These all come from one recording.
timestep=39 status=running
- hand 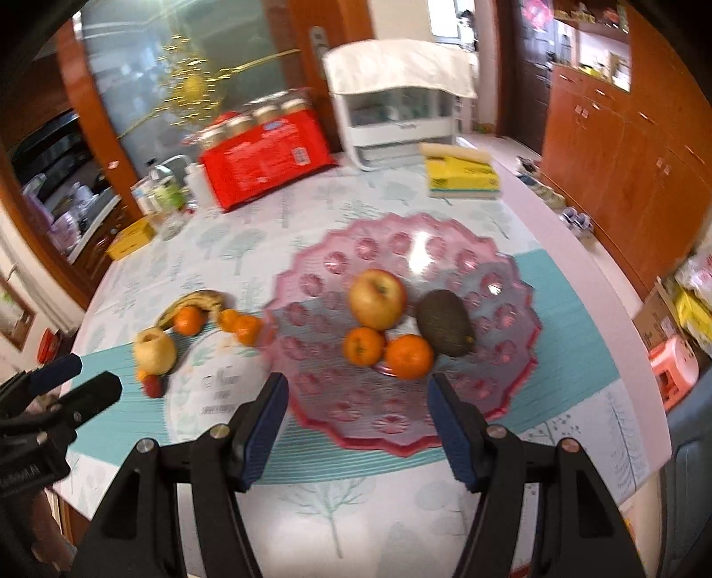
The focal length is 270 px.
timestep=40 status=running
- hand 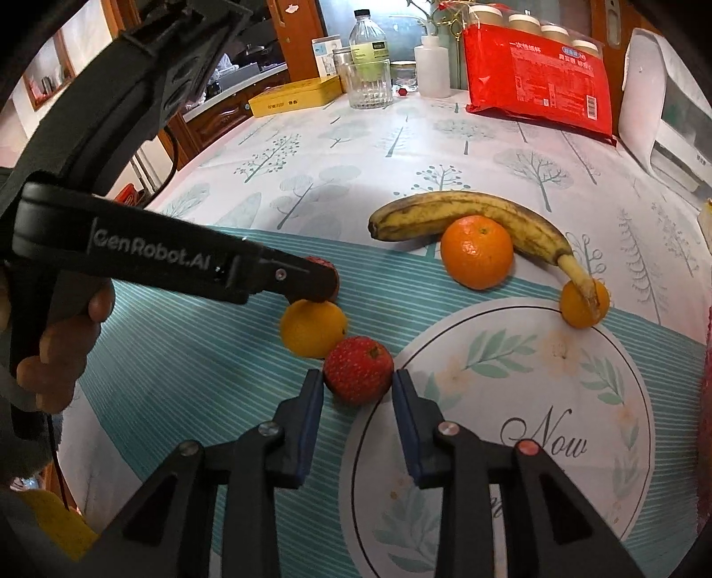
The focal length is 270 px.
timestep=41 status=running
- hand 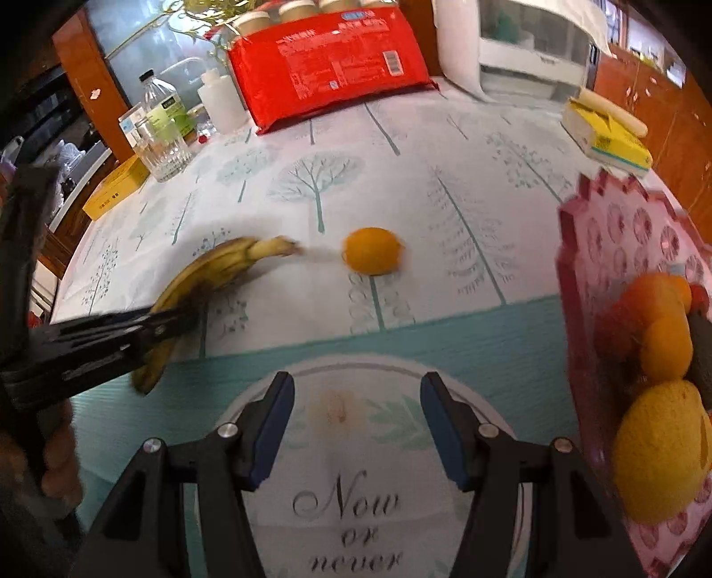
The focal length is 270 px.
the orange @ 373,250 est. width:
38 mm
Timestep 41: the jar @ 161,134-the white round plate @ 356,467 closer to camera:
the white round plate
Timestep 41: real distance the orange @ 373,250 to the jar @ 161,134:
411 mm
